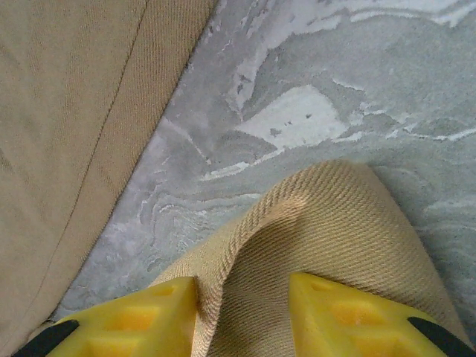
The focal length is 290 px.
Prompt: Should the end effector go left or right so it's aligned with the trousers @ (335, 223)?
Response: Right, no doubt.

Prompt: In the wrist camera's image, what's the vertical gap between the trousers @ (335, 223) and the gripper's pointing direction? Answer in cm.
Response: Roughly 2.7 cm up.

